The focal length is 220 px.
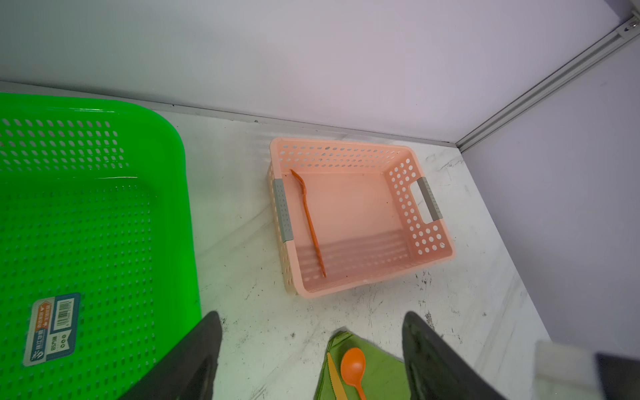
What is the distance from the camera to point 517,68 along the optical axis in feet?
1.646

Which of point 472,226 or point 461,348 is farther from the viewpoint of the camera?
point 472,226

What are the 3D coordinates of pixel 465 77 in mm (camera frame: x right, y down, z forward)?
(330, -244, 490)

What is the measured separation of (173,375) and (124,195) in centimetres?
31.3

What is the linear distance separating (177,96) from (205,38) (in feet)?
0.377

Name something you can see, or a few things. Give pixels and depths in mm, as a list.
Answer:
- orange fork (309, 222): 377 mm
- pink basket (345, 146): 384 mm
- bright green perforated tray (173, 173): 249 mm

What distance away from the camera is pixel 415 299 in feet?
1.352

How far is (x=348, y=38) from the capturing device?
0.355 meters

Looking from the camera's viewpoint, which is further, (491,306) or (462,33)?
(491,306)

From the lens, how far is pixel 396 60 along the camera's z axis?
411mm

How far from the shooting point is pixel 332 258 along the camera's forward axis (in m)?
0.374

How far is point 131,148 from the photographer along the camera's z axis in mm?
274

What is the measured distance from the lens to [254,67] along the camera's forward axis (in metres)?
0.365

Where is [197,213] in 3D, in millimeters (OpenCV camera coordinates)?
(-166, 22, 322)

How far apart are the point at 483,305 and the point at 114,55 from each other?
76.2 cm

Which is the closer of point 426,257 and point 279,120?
point 426,257

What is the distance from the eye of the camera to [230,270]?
311 millimetres

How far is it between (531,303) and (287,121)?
697mm
